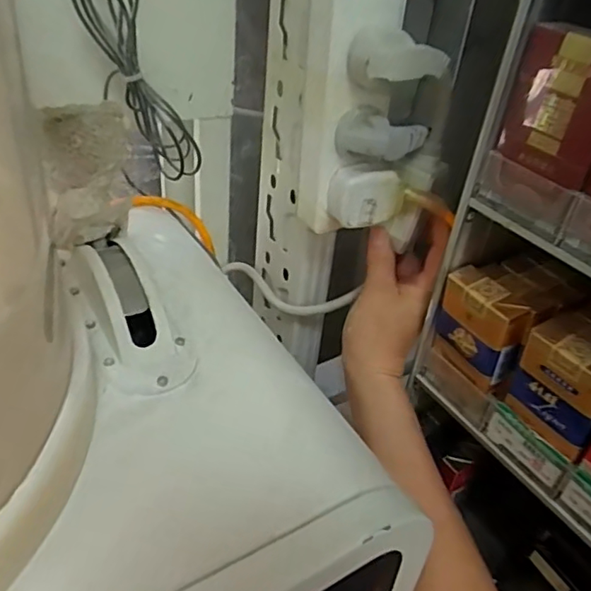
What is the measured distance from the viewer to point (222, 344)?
330mm

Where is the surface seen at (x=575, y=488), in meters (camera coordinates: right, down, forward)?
(0.170, 0.117, 0.338)

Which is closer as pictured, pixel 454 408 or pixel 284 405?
pixel 284 405

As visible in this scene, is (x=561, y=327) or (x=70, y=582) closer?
(x=70, y=582)

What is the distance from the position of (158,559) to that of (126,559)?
0.012 meters

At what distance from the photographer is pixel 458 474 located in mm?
431

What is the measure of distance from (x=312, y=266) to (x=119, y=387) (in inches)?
8.89

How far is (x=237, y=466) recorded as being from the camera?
0.861ft

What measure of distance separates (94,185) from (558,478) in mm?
343

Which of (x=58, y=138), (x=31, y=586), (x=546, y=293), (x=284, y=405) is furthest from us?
(x=546, y=293)

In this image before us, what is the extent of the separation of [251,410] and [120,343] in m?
0.078

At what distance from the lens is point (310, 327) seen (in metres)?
0.521

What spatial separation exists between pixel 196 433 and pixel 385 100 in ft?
0.793

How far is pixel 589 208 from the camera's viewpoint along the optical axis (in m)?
0.285

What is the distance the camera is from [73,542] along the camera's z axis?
223 mm

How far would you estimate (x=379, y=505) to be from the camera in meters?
0.258

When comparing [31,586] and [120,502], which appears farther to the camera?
[120,502]

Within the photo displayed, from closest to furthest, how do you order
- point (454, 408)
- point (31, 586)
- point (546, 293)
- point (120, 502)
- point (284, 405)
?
point (31, 586)
point (120, 502)
point (284, 405)
point (546, 293)
point (454, 408)

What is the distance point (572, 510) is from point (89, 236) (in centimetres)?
34.1

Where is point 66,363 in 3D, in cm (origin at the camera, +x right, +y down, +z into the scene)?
(-10.5, 3.1, 25.5)

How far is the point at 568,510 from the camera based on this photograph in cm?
34.5

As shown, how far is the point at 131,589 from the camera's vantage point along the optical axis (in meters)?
0.212

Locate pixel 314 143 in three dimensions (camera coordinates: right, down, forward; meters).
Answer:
(0.013, -0.103, 0.375)
